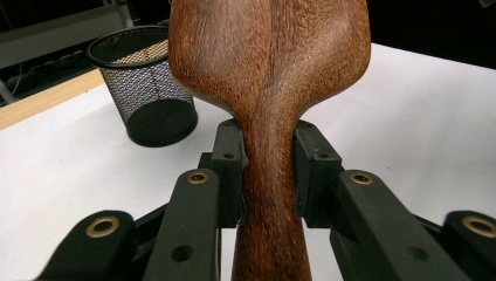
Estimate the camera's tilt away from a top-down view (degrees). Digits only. 46
